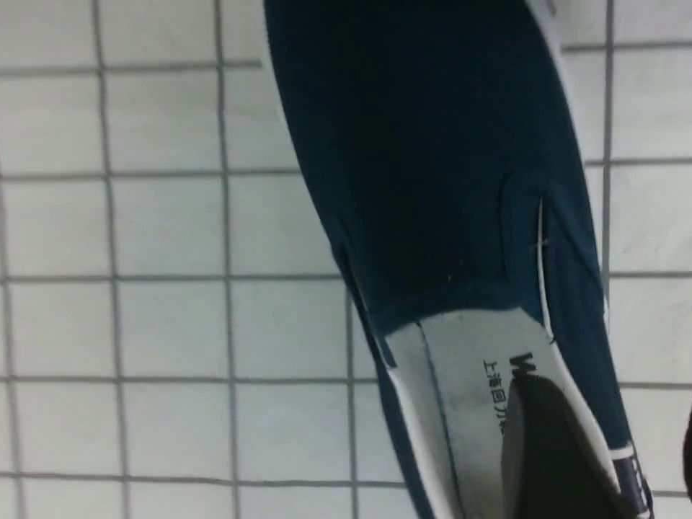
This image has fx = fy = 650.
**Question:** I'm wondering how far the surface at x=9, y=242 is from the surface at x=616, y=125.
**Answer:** approx. 24.6 cm

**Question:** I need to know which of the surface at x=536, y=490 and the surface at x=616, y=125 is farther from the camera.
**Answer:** the surface at x=616, y=125

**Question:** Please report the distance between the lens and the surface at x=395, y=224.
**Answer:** approx. 17.9 cm

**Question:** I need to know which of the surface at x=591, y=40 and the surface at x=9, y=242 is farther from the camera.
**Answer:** the surface at x=9, y=242

